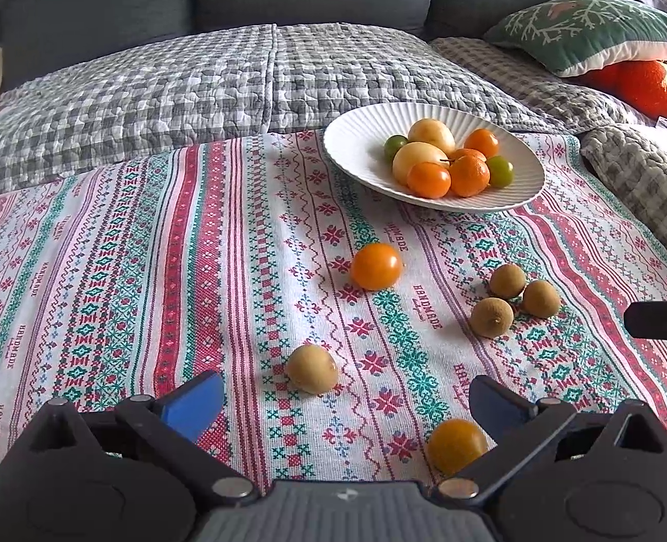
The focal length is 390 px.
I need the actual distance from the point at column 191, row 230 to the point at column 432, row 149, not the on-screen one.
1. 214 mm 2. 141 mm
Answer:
1.
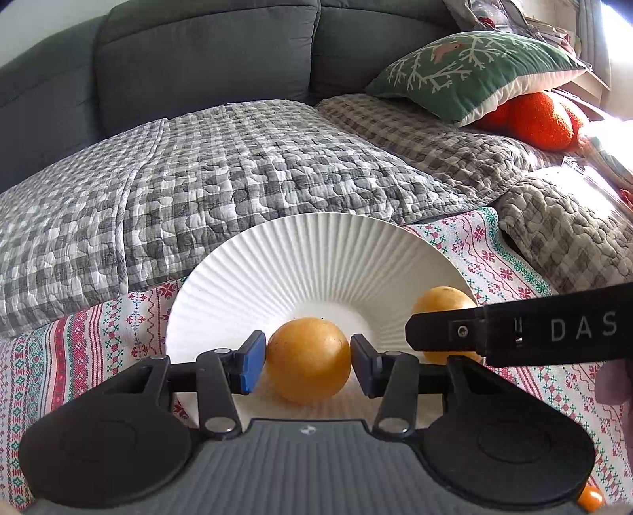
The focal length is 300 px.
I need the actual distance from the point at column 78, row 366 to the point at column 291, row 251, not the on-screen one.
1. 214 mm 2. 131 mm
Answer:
1.
